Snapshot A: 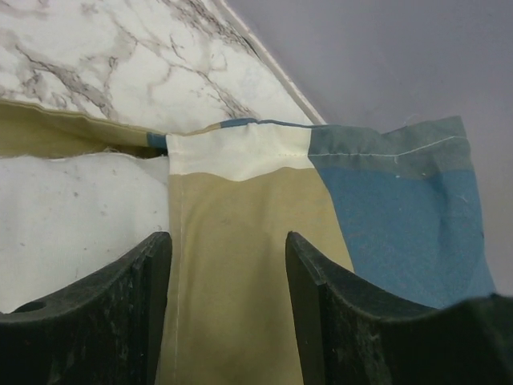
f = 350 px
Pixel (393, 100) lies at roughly 37.4 cm from the camera.
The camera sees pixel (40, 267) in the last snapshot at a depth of 25.5 cm.
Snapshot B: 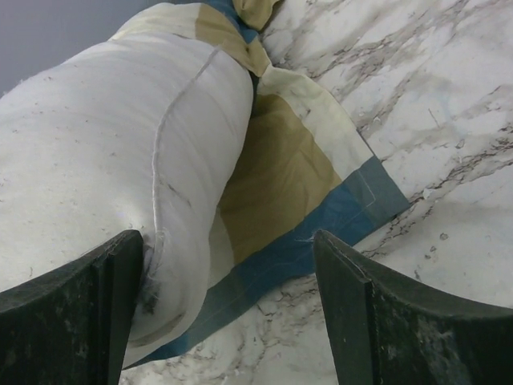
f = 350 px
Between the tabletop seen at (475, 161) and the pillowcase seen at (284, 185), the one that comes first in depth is the tabletop.
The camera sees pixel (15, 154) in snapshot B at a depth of 19.0 cm.
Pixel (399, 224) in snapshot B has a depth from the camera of 29.3 cm.
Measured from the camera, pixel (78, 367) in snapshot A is 6.1 cm away.
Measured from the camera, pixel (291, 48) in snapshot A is 41.3 cm away.
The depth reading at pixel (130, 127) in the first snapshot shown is 29.8 cm.
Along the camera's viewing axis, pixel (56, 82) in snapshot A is 30.0 cm out.
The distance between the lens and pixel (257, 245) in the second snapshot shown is 40.7 cm.
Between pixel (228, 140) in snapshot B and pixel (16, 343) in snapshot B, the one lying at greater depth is pixel (228, 140) in snapshot B.
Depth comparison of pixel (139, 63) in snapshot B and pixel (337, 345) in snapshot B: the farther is pixel (139, 63) in snapshot B.
